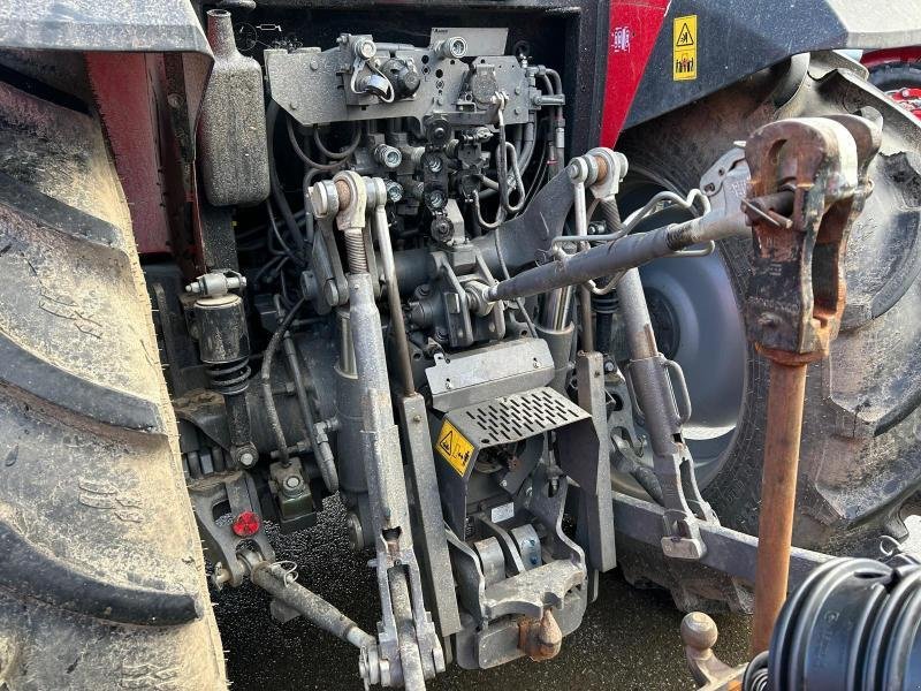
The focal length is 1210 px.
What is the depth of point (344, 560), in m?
4.052
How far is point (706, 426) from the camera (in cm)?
362.0
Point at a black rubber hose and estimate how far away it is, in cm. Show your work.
Position in the image: (268, 380)
Opposite edges: (282, 463), (298, 300)
Size in pixels = √((298 - 282)² + (463 - 300)²) = 164 px
Real size ≈ 42.9 cm
Depth = focal length · real size / size in pixels = 1210 · 42.9 / 164 = 316.5 cm
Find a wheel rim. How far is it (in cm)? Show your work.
Position in the image: (697, 335)
Opposite edges: (657, 183), (720, 469)
Size in pixels = √((720 - 657)² + (469 - 183)²) = 293 px
Real size ≈ 85.7 cm
Depth = focal length · real size / size in pixels = 1210 · 85.7 / 293 = 353.9 cm
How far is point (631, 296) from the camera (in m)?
3.016
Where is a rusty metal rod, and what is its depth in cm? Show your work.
Position in the image: (778, 496)
Opposite edges: (762, 651), (790, 365)
Size in pixels = √((790 - 762)² + (651 - 365)²) = 287 px
Real size ≈ 49.6 cm
Depth = focal length · real size / size in pixels = 1210 · 49.6 / 287 = 209.1 cm
